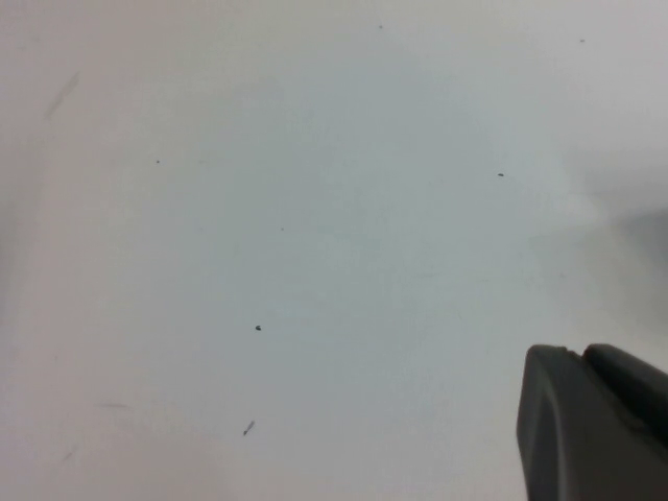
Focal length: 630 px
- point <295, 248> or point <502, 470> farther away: Point <295, 248>
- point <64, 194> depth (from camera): 39.0 cm
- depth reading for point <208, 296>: 32.7 cm
